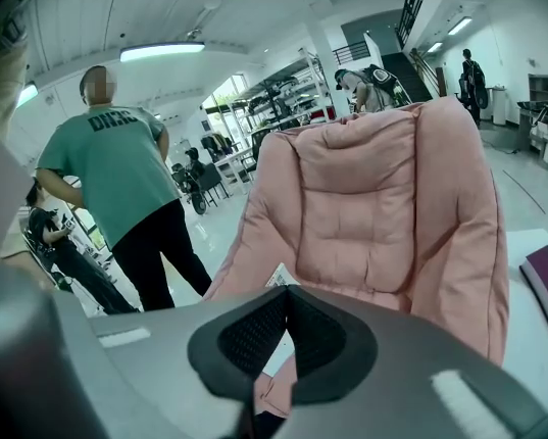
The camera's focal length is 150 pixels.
| point <251, 228> camera depth | 0.474 m. |
| direct distance point <260, 136>–point <251, 228> | 2.358 m. |
| larger camera distance point <260, 136> or point <175, 105> | Point <175, 105>. |
| point <343, 245> depth from viewpoint | 0.450 m. |
